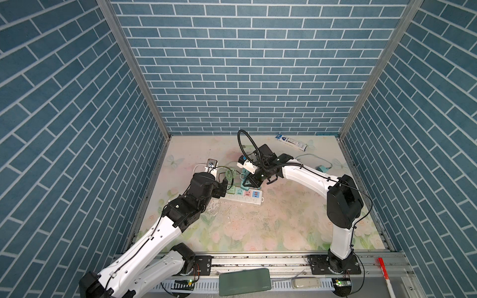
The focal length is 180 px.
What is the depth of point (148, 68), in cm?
92.5
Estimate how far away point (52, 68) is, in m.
0.527
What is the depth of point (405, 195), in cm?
77.4
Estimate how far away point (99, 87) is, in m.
0.696
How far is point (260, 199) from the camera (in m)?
0.919
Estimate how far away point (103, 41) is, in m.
0.723
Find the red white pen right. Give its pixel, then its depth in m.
(380, 260), 0.760 m
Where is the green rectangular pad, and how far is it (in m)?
(246, 281), 0.706 m
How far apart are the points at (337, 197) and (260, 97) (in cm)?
72.9
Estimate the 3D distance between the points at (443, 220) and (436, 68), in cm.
53.1
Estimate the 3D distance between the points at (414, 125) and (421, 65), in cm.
22.6
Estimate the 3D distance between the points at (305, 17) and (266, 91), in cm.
37.1
